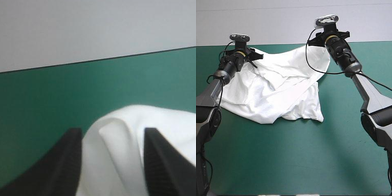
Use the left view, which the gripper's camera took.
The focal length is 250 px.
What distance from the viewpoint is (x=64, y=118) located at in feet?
0.842

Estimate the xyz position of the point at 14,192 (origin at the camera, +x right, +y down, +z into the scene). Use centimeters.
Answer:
(-2.2, 2.5, 7.2)

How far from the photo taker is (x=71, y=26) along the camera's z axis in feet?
1.043

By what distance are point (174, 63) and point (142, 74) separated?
39mm

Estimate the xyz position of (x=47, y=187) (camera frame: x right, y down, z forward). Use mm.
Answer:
(-14, 25, 73)

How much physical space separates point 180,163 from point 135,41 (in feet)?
0.748

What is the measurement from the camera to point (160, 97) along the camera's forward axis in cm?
25.2

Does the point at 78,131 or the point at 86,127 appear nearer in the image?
the point at 78,131

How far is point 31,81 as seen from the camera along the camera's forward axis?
0.288 metres

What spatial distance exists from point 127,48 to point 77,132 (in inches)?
7.83

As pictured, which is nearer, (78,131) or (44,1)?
(78,131)

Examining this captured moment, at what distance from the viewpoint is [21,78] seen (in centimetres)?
29.1

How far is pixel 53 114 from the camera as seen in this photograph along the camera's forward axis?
0.858 ft

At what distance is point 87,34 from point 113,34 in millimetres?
33

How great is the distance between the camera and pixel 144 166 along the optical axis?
117mm

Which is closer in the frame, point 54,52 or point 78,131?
point 78,131

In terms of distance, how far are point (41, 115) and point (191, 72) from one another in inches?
6.41

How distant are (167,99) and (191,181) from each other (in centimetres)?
18.1

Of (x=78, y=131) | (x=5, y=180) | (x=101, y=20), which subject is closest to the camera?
(x=78, y=131)

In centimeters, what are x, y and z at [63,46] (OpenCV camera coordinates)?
(-4.1, -6.2, 30.3)

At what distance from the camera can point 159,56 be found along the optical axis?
284mm

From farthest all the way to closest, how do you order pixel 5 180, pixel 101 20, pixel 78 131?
pixel 101 20 → pixel 5 180 → pixel 78 131

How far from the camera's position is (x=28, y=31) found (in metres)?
0.321
